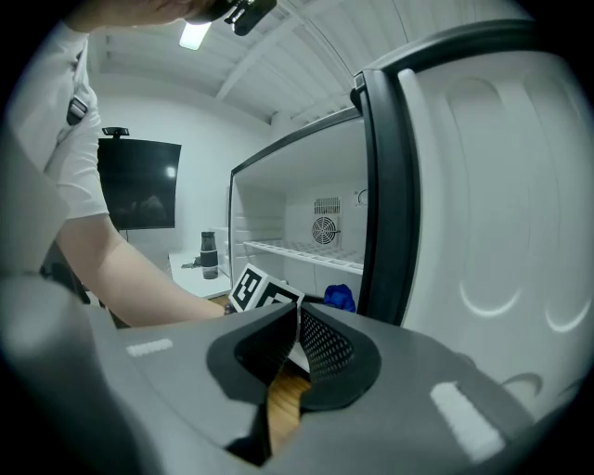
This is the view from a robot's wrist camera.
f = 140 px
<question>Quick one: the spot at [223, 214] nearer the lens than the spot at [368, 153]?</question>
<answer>no</answer>
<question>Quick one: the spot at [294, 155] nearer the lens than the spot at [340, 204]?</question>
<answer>yes</answer>
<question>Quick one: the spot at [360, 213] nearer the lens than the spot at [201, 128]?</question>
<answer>yes</answer>
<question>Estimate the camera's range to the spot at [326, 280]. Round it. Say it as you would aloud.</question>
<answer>forty-three centimetres</answer>
